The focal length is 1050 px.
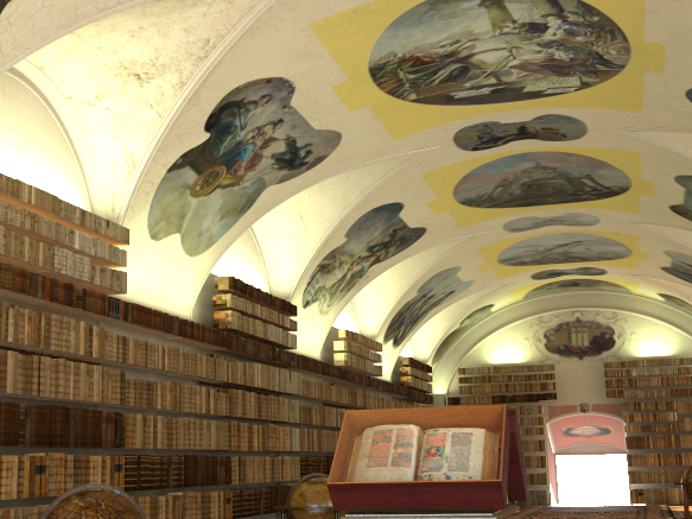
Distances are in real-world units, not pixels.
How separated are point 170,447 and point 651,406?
80.5 ft

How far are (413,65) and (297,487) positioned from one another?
21.2 ft

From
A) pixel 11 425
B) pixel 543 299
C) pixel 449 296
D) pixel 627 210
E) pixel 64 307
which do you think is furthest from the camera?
pixel 543 299

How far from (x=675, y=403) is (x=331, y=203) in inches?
803

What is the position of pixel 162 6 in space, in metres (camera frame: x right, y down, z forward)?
(-2.19, -3.01, 12.41)

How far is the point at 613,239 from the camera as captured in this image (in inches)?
1135

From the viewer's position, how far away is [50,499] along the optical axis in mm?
13281

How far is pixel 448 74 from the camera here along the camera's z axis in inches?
646

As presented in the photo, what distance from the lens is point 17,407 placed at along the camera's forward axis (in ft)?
37.8

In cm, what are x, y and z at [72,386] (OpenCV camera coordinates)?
(-334, 155, 1279)

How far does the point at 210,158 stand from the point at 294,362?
22.7ft

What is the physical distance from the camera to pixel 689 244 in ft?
87.9

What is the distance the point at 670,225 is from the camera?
25.4 meters

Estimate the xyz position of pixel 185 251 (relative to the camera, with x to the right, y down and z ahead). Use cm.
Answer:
(-260, -14, 1700)

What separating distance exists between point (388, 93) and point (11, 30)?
7.26m

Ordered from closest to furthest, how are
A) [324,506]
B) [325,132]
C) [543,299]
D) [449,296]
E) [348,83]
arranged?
[324,506] < [348,83] < [325,132] < [449,296] < [543,299]

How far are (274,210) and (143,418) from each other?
24.5 feet

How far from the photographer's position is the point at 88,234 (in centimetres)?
1376

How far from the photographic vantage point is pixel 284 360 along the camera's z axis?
68.5 ft

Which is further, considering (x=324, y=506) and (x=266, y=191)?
(x=266, y=191)

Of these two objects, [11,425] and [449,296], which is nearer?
[11,425]

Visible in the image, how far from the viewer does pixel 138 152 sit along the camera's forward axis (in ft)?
47.4

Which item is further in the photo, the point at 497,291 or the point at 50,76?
the point at 497,291
